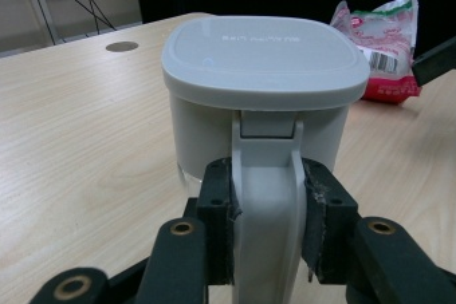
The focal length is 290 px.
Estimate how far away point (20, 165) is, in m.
0.226
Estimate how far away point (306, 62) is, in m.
0.091
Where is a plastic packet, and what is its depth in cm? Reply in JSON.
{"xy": [381, 30], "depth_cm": 37.2}
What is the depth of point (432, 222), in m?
0.193
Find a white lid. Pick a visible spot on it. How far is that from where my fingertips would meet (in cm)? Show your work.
Where the fingertips would meet: pixel (264, 180), depth ≈ 11.4 cm
White lid: pixel (244, 63), depth ≈ 9.1 cm
Ahead = object depth - fingertip depth = 9.1 - 11.4 = -2.3 cm
Right of the fingertips ≈ -0.8 cm
Down from the fingertips ≈ -3.8 cm
Distance = √(ahead² + right² + down²) = √((-2.3)² + (-0.8)² + (-3.8)²) = 4.5 cm
